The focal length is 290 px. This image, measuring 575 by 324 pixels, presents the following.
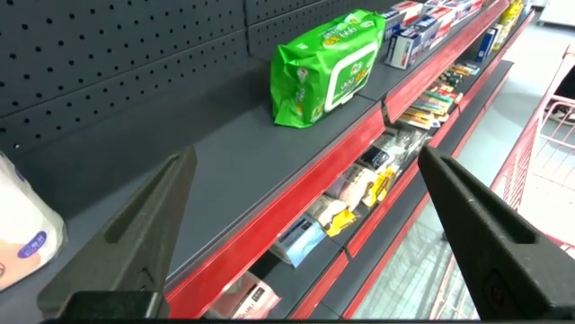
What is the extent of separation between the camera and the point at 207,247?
0.903ft

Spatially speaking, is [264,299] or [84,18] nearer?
[84,18]

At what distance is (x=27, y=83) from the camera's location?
0.373 meters

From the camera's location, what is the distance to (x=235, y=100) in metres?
0.475

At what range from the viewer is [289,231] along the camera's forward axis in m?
0.727

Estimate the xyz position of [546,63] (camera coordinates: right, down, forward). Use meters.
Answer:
(2.208, -0.880, 2.512)

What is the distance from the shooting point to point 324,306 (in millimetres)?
1024

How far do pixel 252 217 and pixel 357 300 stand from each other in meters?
0.900

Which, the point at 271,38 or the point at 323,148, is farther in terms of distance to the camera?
the point at 271,38

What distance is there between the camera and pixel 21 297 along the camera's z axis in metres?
0.256

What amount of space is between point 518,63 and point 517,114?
796mm

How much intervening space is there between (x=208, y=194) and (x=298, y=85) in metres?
0.174

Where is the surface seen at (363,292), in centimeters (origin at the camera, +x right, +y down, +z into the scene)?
(27.6, 45.1, 106.9)

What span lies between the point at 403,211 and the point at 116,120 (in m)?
1.165

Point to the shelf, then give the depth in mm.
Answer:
[225,154], 373 mm

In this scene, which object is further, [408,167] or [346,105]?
[408,167]

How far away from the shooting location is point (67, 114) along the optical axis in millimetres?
416

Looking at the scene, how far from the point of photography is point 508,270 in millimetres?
77
